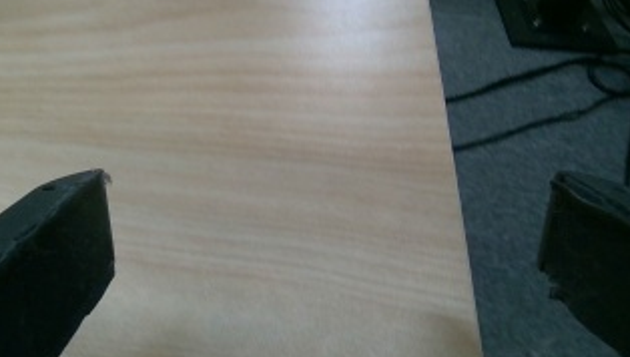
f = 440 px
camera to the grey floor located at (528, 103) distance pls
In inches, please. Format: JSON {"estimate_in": 45.3}
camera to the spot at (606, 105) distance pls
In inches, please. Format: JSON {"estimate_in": 45.7}
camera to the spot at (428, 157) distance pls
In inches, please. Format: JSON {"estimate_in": 5.8}
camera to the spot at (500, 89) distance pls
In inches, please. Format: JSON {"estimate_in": 46.3}
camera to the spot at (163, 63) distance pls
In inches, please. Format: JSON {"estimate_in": 6.5}
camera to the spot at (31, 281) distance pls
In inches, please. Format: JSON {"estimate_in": 2.5}
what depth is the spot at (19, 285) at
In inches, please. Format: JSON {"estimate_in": 2.3}
